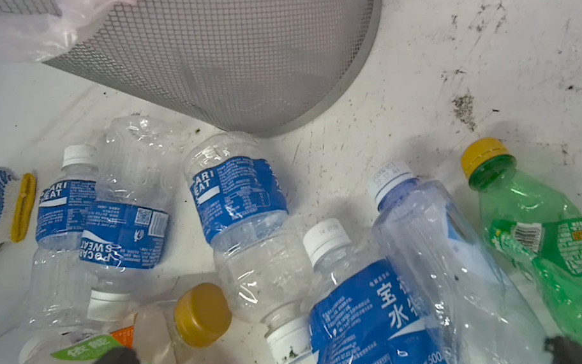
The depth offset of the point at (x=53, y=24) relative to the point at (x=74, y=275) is -24 centimeters.
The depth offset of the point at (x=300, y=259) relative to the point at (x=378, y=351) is 6 centimeters.
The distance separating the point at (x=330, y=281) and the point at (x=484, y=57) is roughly 19 centimeters.
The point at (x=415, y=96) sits 32 centimeters from the camera.
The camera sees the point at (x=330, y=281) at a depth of 30 centimeters.
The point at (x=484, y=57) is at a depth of 30 centimeters.
